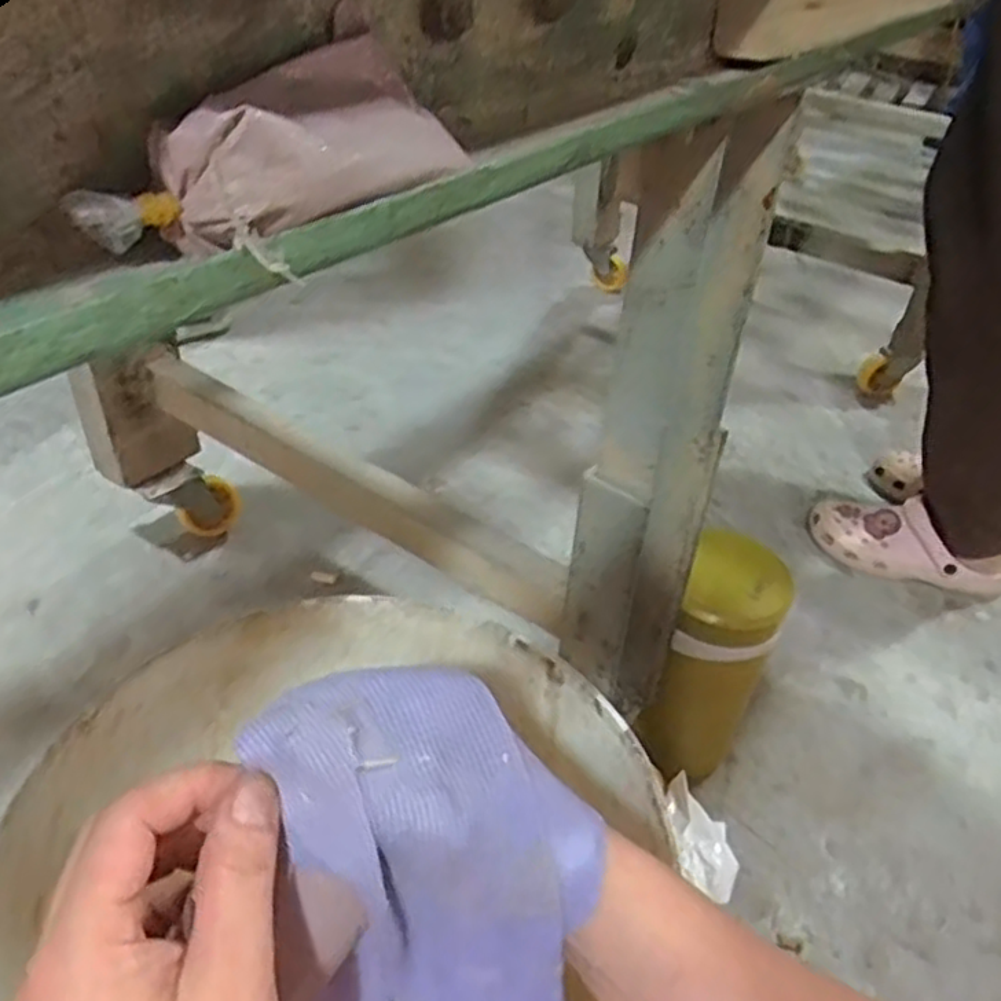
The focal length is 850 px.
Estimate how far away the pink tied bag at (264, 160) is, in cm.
21.1
